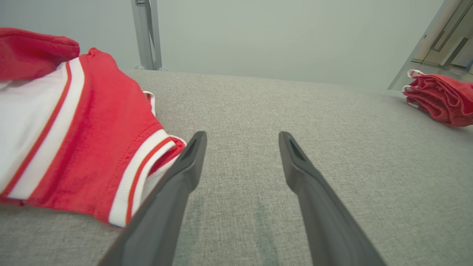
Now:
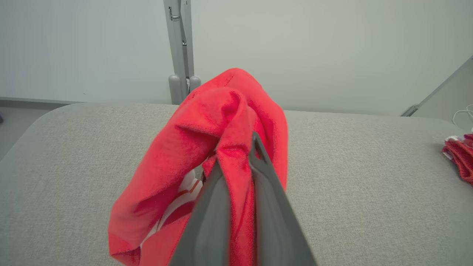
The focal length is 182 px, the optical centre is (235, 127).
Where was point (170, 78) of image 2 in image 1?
[138, 72]
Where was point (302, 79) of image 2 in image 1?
[270, 73]
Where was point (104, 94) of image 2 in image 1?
hidden
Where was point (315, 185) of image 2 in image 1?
[279, 110]
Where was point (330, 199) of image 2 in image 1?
[296, 120]
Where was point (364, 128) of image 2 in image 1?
[328, 85]
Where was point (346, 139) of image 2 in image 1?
[311, 89]
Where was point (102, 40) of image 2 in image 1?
[70, 29]
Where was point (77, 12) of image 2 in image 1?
out of view
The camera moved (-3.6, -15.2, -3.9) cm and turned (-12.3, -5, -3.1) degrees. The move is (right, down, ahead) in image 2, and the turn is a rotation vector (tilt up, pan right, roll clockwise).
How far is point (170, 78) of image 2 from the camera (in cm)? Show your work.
In image 1: (138, 72)
Lens distortion: small
With the camera's turn undone = (138, 72) rotated by (12.3, 5, 3.1) degrees = (154, 24)
Shift in y = 24 - 78 = -54 px
Pixels from centre = 24 - 127 = -103 px
Depth = (focal length * move down - pixels from centre * move ahead) / shift = (182 * (-15.2) - (-103) * (-3.9)) / (-54) = (-2766.4 - 401.7) / (-54) = -3168.1 / (-54) = 58.7 cm
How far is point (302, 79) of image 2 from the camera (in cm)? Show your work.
In image 1: (270, 73)
Lens distortion: small
With the camera's turn undone = (270, 73) rotated by (12.3, 5, 3.1) degrees = (295, 28)
Shift in y = 28 - 79 = -51 px
Pixels from centre = 28 - 127 = -99 px
Depth = (focal length * move down - pixels from centre * move ahead) / shift = (182 * (-15.2) - (-99) * (-3.9)) / (-51) = (-2766.4 - 386.1) / (-51) = -3152.5 / (-51) = 61.8 cm
